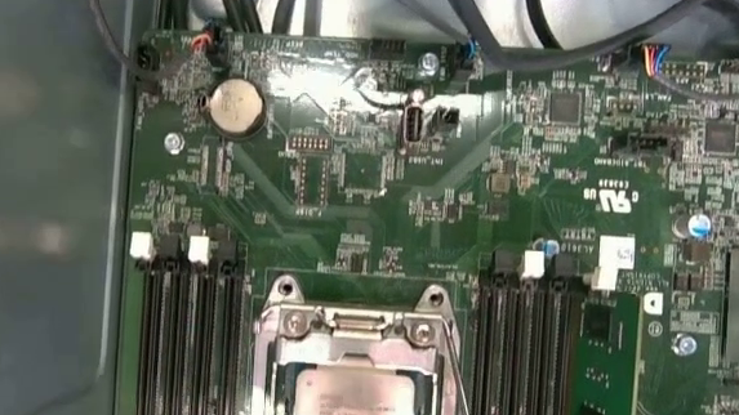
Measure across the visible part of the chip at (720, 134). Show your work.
Real size ≈ 1.2 cm
Edge pixels: (720, 121), (720, 154)
Apparent size = 154 - 121 = 33 px
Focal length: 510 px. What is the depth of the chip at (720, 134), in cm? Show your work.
Distance from the camera = focal length * real size / apparent size = 510 * 1.2 / 33 = 18.5 cm
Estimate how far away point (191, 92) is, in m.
0.195
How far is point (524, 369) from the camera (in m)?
0.186
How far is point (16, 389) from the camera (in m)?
0.138
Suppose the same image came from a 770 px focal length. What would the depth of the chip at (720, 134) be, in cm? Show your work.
Distance from the camera = focal length * real size / apparent size = 770 * 1.2 / 33 = 28.0 cm
